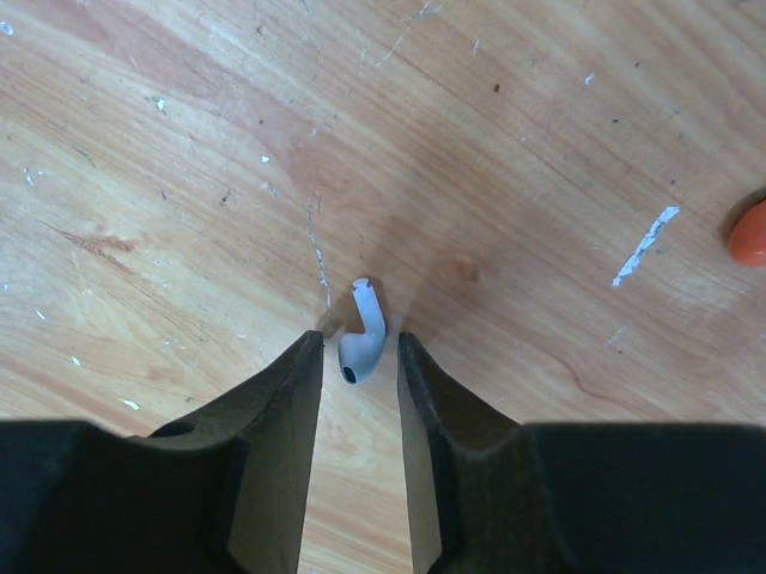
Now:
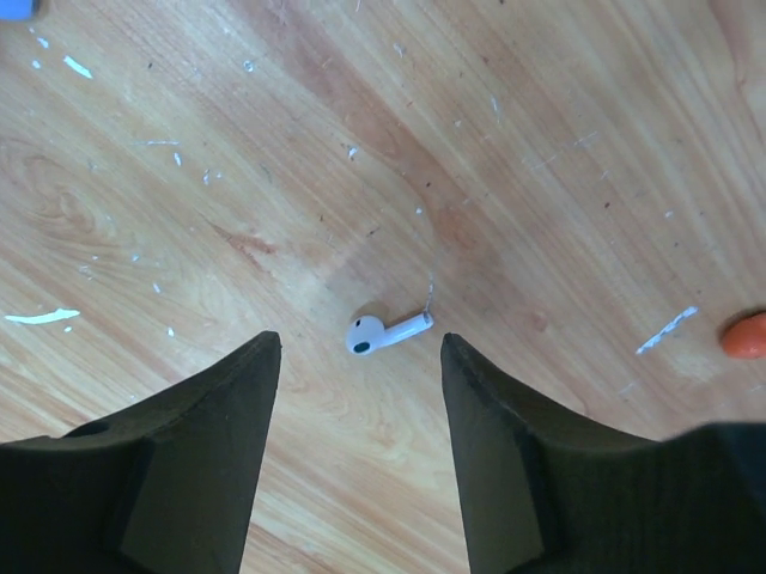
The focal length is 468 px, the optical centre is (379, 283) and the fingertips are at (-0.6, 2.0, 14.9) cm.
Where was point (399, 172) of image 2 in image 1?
[222, 116]
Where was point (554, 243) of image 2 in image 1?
[446, 159]
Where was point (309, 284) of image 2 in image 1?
[184, 277]
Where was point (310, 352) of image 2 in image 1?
[220, 356]
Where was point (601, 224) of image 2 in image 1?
[498, 117]
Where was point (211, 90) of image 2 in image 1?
out of view
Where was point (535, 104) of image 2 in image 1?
out of view
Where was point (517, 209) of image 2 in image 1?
[380, 125]
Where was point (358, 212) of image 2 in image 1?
[199, 178]
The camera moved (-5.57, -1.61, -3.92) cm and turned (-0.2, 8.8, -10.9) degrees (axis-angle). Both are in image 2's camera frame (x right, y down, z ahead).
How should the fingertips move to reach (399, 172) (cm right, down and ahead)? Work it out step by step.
In image 1: (222, 116)
Lens distortion: small
With the camera's turn undone = (222, 116) rotated by (0.2, -8.8, 10.9) degrees = (175, 68)
Shift in x = 175 - 399 = -224 px
Pixels from centre = 175 - 379 = -204 px
Depth = (focal length * move right - pixels from centre * move ahead) / shift = (468 * (-5.57) - (-204) * (-3.92)) / (-224) = (-2606.76 - 799.68) / (-224) = -3406.44 / (-224) = 15.2 cm
Right of the camera = (x - centre x) * depth / focal length = (399 - 379) * 15.2 / 468 = 0.6 cm
Down from the camera = (y - centre y) * depth / focal length = (172 - 283) * 15.2 / 468 = -3.6 cm
From the fingertips = (right, down, depth) - fingertips = (0.6, -3.6, 15.2) - (-0.6, 2.0, 14.9) = (1.2, -5.6, 0.3) cm
If I closed now, would that point be between the fingertips? no
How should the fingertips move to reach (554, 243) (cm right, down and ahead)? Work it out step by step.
In image 1: (446, 159)
Lens distortion: small
With the camera's turn undone = (446, 159) rotated by (0.2, -8.8, 10.9) degrees = (396, 167)
Shift in x = 396 - 554 = -158 px
Pixels from centre = 396 - 379 = 17 px
Depth = (focal length * move right - pixels from centre * move ahead) / shift = (468 * (-5.57) - 17 * (-3.92)) / (-158) = (-2606.76 - (-66.64)) / (-158) = -2540.12 / (-158) = 16.1 cm
Right of the camera = (x - centre x) * depth / focal length = (554 - 379) * 16.1 / 468 = 6.0 cm
Down from the camera = (y - centre y) * depth / focal length = (243 - 283) * 16.1 / 468 = -1.4 cm
From the fingertips = (right, down, depth) - fingertips = (6.0, -1.4, 16.1) - (-0.6, 2.0, 14.9) = (6.6, -3.4, 1.2) cm
If I closed now, would that point be between the fingertips? no
